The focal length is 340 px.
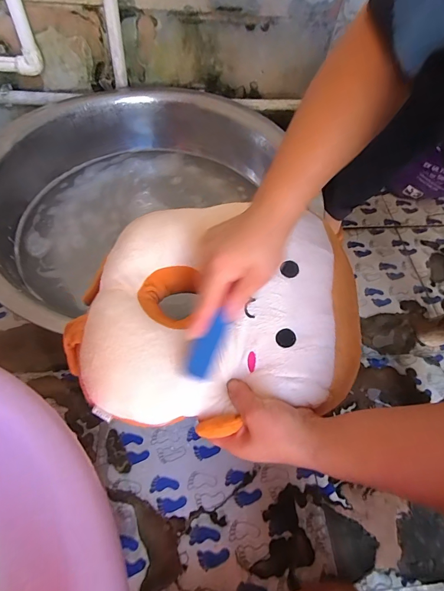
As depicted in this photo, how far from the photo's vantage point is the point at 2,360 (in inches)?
21.60

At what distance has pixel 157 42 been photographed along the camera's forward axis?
709 millimetres

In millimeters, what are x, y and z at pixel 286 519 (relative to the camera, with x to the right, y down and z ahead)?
(84, 289, 443)

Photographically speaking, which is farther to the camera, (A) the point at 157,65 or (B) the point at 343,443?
(A) the point at 157,65

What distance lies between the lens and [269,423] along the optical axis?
0.991 feet

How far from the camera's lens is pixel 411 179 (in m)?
0.780

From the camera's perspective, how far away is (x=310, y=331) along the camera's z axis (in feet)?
1.129

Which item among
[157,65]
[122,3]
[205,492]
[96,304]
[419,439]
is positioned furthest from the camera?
[157,65]

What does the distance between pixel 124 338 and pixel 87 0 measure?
687mm

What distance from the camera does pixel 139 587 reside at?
15.59 inches

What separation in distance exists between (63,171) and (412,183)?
2.523 feet

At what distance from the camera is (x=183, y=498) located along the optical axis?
17.84 inches

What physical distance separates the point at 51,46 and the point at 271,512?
3.052 feet

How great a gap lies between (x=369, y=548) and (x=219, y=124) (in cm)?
75.4

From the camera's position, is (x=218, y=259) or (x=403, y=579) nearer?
(x=218, y=259)

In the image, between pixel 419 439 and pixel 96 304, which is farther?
pixel 96 304

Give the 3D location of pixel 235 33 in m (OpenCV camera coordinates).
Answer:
(0.029, -0.541, 0.709)

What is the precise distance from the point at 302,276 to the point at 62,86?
0.740m

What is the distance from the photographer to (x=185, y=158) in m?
0.766

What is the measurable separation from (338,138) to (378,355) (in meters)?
0.411

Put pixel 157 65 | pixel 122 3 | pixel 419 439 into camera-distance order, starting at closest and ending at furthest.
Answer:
pixel 419 439, pixel 122 3, pixel 157 65

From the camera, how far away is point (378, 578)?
41.4 cm

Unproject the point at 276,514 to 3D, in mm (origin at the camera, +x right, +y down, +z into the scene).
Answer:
(71, 284, 446)
